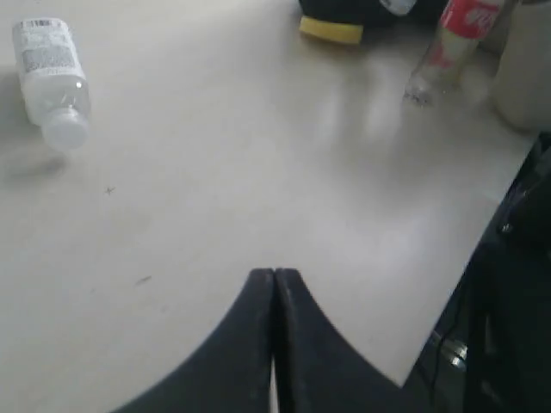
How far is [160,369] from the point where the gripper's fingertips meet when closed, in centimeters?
24.3

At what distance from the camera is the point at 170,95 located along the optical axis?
542mm

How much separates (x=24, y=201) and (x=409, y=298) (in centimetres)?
37.2

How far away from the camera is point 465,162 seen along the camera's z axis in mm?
576

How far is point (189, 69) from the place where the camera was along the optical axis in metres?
0.59

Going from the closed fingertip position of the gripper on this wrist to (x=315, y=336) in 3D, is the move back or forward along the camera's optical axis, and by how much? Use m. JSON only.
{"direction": "back", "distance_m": 0.038}

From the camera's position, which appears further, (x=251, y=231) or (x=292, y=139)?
(x=292, y=139)

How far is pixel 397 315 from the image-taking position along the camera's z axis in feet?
1.29

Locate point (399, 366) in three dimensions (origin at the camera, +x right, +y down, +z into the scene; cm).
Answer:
(10.6, 15.2, 36.1)

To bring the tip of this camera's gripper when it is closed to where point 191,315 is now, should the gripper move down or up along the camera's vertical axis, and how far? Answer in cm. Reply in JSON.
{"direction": "down", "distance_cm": 7.5}

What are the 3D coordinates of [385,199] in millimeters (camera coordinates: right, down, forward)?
(130, 14, 496)

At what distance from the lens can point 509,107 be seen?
2.103 ft

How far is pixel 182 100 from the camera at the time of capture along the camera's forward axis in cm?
54.0

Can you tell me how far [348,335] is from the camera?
371mm

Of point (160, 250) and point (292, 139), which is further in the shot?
point (292, 139)

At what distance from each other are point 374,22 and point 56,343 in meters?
0.62

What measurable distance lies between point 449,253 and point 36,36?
502mm

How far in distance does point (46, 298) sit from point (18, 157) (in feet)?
0.54

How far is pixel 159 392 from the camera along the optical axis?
0.06 meters

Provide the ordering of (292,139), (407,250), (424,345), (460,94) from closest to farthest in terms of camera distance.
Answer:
(424,345) → (407,250) → (292,139) → (460,94)

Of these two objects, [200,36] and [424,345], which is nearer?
[424,345]

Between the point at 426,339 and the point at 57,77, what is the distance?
17.04 inches

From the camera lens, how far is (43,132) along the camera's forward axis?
1.335 ft

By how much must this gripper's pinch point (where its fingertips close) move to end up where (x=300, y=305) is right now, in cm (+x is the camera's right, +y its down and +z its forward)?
(0.4, -0.6, -2.6)

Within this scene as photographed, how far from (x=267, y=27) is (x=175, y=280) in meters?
0.49

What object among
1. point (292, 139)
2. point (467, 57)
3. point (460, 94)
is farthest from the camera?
point (460, 94)

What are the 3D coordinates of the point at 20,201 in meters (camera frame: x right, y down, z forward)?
(-0.233, 0.013, 0.393)
